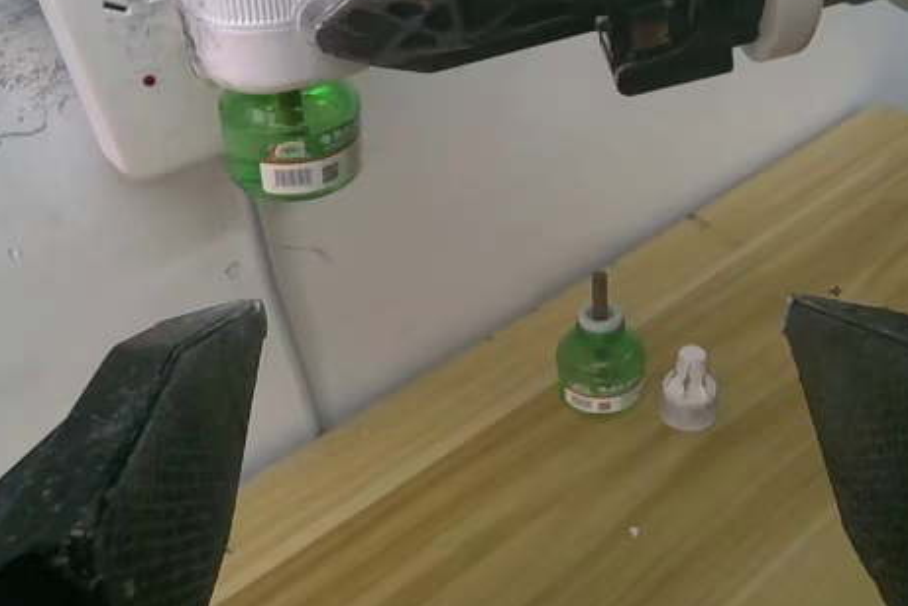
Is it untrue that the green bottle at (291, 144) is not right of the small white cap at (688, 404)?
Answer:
no
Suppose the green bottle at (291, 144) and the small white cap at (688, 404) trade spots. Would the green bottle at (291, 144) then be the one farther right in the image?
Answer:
yes
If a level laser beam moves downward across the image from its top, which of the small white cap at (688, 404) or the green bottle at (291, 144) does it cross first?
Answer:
the green bottle
